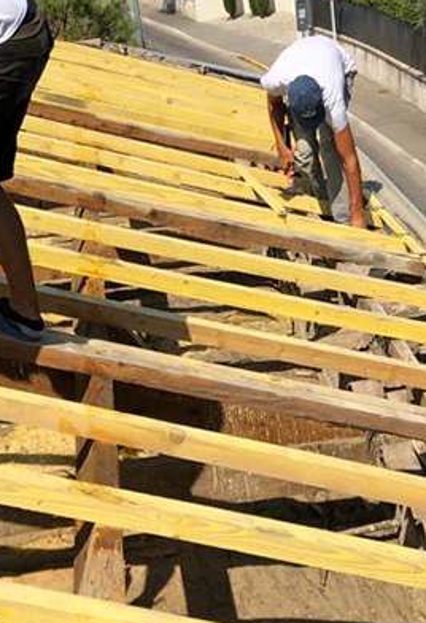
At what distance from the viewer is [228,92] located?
533 inches

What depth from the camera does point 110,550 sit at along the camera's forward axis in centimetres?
419

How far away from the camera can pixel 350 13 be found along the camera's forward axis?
128ft

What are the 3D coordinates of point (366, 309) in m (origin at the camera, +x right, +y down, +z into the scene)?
(1.04, -0.01, 7.67)

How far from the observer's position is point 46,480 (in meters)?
3.94

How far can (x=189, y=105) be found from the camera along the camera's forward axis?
11.7m

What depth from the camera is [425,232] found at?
1348cm

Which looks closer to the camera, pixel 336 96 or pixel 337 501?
pixel 337 501

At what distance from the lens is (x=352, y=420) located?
5.19 m

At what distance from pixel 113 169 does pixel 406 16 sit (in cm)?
2695

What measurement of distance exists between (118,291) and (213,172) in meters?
1.29

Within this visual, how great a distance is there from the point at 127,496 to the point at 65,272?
244 centimetres

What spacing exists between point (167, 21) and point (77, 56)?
4206 centimetres

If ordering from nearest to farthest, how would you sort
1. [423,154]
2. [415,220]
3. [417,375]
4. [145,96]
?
1. [417,375]
2. [145,96]
3. [415,220]
4. [423,154]

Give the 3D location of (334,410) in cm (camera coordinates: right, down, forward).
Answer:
(56, 46, 517)

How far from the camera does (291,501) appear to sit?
6631mm

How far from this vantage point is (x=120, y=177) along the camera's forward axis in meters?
8.46

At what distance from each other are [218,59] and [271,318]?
31925mm

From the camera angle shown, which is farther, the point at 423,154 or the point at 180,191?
the point at 423,154

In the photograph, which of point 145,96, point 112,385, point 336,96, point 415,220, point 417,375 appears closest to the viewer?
point 112,385

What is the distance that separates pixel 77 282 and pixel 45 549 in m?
1.58

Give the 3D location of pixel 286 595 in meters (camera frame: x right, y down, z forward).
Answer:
(0.41, 1.57, 6.04)

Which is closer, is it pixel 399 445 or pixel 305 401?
pixel 305 401
